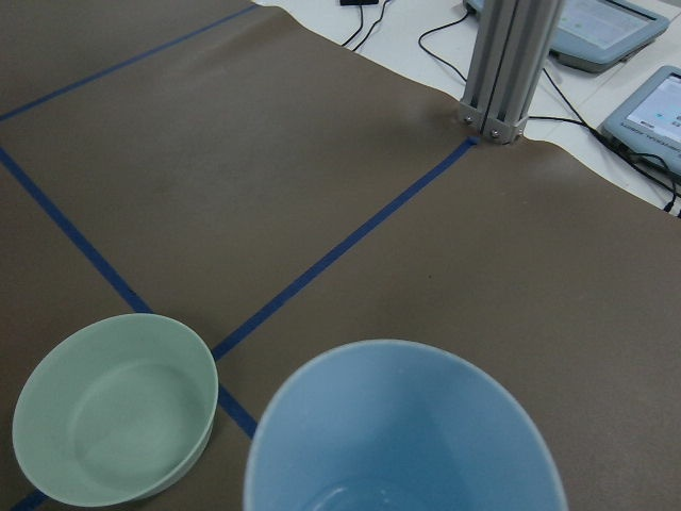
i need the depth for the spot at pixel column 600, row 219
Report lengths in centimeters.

About 45.5 centimeters

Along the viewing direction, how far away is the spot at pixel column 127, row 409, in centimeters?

About 34.3 centimeters

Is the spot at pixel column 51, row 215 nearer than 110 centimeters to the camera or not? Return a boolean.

True

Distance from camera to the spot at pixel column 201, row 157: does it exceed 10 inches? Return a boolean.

True

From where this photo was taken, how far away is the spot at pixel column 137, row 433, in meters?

About 0.332 meters

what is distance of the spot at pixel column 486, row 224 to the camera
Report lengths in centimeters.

About 45.4 centimeters

